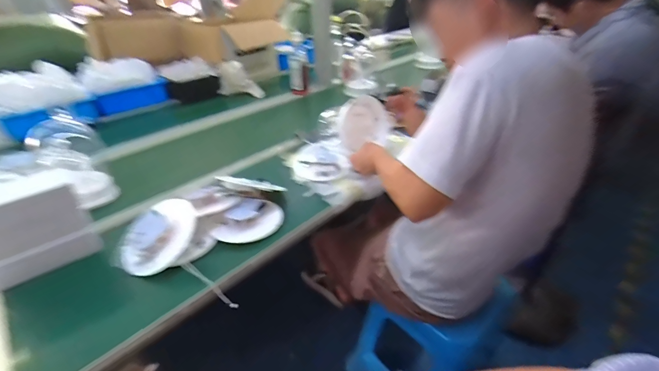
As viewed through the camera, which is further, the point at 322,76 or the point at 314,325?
the point at 322,76

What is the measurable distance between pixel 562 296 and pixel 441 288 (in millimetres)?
934

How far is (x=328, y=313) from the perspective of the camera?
41.46 inches

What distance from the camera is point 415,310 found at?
0.738 metres

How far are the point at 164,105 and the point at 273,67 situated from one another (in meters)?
0.577

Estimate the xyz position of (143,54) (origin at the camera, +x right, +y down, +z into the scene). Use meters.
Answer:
(-0.915, -0.646, 1.546)

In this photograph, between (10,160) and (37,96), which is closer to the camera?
(10,160)

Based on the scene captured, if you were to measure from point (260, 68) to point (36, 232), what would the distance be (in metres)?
1.291

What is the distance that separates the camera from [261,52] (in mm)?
1582

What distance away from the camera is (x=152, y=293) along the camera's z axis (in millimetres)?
649

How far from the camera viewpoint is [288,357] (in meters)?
1.011

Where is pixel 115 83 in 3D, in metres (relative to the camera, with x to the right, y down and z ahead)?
(-0.803, -0.382, 1.178)

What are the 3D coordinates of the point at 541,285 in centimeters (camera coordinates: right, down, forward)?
(84.9, 40.0, 125.8)

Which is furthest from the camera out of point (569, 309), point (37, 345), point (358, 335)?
point (569, 309)

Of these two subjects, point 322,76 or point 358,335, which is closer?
point 358,335

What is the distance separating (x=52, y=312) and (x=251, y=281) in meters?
0.579

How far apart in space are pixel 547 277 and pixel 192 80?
1661 millimetres

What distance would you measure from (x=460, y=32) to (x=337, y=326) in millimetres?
900

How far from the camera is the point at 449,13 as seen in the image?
0.609 meters

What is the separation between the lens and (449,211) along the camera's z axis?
602 millimetres

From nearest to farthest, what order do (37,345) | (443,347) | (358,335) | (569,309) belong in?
(37,345) < (443,347) < (358,335) < (569,309)

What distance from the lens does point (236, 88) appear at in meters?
1.344

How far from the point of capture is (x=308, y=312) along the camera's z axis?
1062 millimetres
